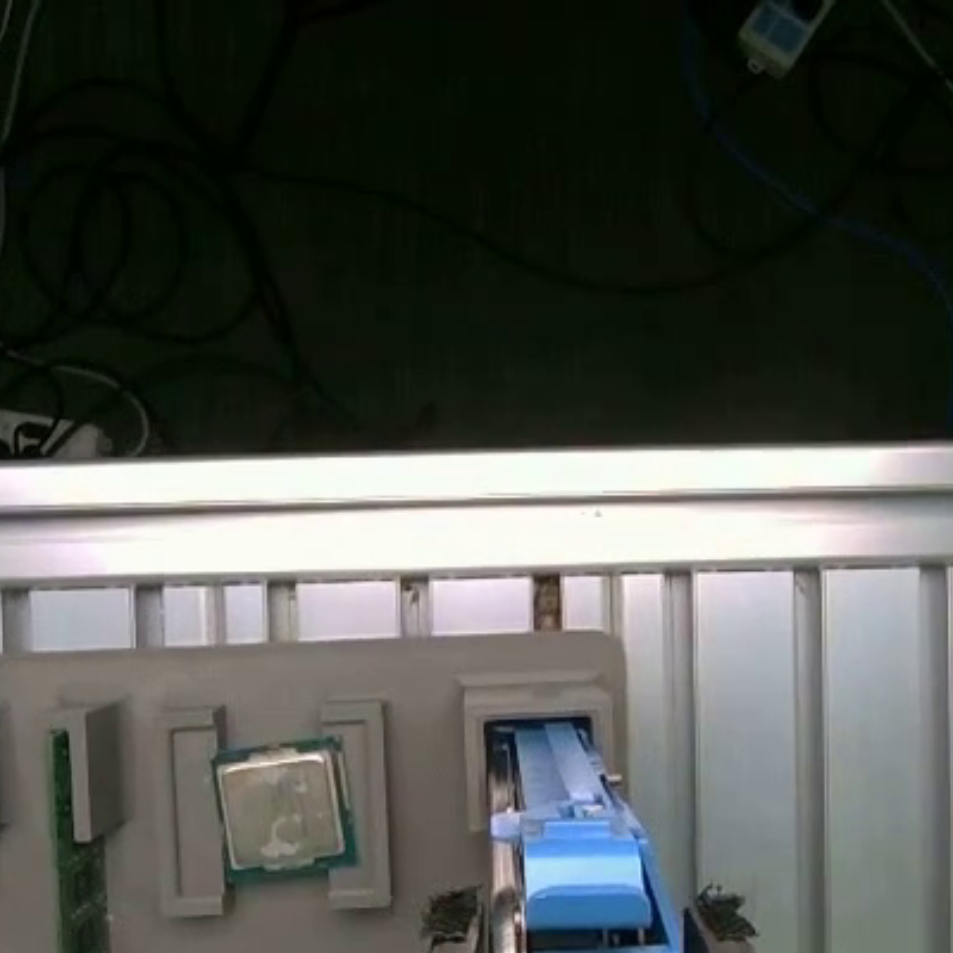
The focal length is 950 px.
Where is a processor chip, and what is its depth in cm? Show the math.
Pixel: (282, 808)
Endpoints: (275, 746), (293, 873)
Size in pixels = sqrt((293 - 275)^2 + (873 - 746)^2) = 128 px
Physical size ≈ 3.6 cm
Distance = focal length * physical size / size in pixels = 950 * 3.6 / 128 = 26.7 cm
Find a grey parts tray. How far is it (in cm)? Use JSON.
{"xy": [406, 692], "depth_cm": 27.7}
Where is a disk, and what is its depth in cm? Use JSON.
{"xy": [589, 951], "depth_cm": 12.9}
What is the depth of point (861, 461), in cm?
28.8
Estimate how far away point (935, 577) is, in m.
0.290
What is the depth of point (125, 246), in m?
1.102
